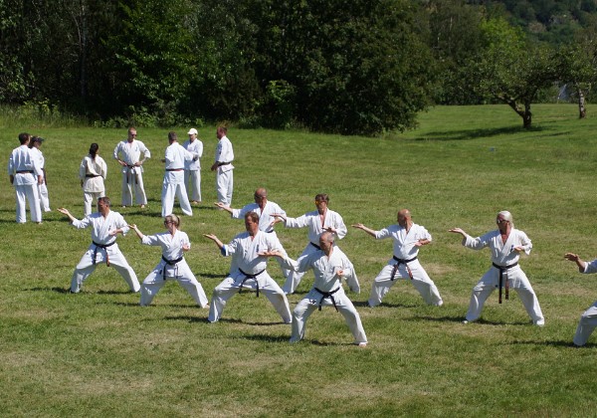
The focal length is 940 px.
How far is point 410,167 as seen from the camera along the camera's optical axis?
129 feet

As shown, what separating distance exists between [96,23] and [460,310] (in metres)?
40.6

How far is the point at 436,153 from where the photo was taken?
4366 cm

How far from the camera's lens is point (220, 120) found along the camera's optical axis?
51.8m

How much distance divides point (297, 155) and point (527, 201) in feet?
43.6

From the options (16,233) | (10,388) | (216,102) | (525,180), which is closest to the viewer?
(10,388)

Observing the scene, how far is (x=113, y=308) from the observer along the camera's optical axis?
18125 mm

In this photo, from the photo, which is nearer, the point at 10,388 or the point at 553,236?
the point at 10,388

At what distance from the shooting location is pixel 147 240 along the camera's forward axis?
58.0 ft

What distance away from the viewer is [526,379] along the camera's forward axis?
46.1 feet

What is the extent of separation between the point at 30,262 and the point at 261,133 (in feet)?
86.2

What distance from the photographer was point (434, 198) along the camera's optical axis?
31828mm

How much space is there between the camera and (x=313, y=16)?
173 ft

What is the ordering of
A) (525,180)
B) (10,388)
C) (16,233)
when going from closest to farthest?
(10,388), (16,233), (525,180)

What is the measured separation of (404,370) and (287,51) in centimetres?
4111

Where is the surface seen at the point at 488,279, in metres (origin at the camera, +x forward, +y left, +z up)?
(17.03, -3.42, -1.27)

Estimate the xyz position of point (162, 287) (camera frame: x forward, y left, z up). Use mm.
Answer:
(19469, 2802, -1612)

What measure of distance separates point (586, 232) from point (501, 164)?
46.1ft

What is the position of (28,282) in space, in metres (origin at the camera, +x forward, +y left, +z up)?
(20.30, 5.81, -1.57)

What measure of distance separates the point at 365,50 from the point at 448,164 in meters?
13.4

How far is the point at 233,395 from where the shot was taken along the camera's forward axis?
13602mm

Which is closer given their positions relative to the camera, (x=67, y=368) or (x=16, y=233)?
(x=67, y=368)
